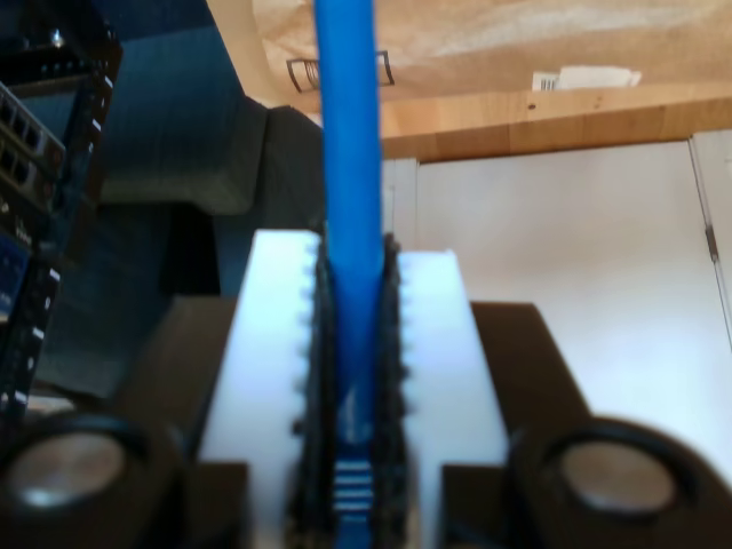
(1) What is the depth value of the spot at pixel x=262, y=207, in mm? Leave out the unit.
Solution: 1109
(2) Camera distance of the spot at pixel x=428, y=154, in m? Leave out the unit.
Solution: 2.007
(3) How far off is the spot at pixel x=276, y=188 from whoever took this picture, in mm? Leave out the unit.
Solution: 1163
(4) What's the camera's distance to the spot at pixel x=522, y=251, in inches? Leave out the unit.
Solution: 70.5
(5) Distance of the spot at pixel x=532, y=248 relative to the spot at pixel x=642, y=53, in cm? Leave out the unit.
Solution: 132.6
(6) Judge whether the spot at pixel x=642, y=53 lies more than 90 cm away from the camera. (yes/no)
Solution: no
